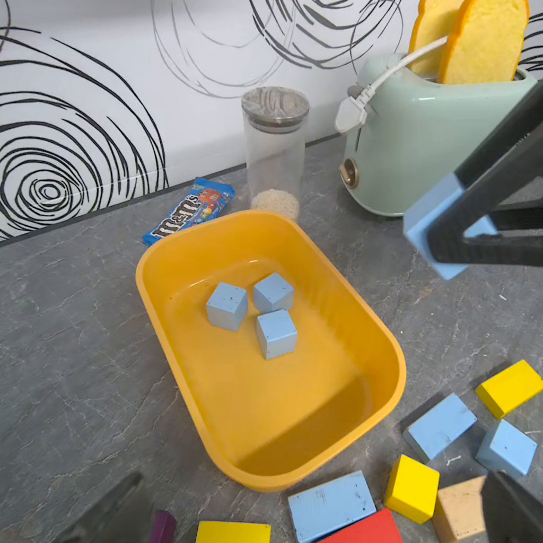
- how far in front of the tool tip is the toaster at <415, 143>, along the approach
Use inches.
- Roughly 14.6 inches ahead of the tips.
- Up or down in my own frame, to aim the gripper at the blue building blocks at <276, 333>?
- Go down.
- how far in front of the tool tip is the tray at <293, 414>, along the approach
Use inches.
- Roughly 6.5 inches ahead of the tips.
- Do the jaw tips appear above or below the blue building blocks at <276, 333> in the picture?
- In the picture, the jaw tips are below the blue building blocks at <276, 333>.
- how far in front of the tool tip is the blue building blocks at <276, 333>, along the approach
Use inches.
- Roughly 8.2 inches ahead of the tips.
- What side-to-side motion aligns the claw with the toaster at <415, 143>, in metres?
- Close to 0.116 metres right.
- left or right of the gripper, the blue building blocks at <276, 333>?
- Left for the blue building blocks at <276, 333>.
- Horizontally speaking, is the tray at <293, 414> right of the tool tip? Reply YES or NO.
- NO
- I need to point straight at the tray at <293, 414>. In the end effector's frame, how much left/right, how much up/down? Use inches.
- Go 0.8 inches left and 6.0 inches down.
